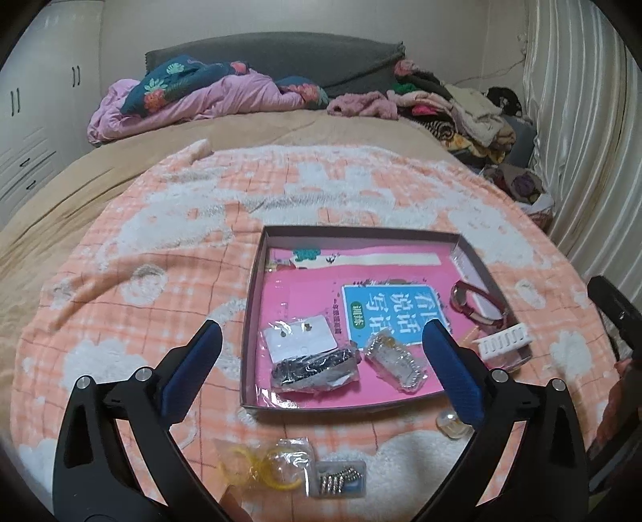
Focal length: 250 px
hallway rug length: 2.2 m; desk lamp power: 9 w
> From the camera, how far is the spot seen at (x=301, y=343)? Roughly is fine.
222 mm.
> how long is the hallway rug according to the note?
2.2 m
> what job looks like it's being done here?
sorting small items on a tray
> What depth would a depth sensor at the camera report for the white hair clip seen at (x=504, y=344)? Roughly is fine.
197 mm.
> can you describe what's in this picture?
a pair of black gripper jaws with blue pads reaches over a bed, where a pink-lined tray of small packets and accessories sits on a peach checked blanket, with bedding and a pile of clothes behind.
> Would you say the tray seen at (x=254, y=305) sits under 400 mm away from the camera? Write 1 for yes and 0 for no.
1
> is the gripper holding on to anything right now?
no, its jaws are open and not gripping anything.
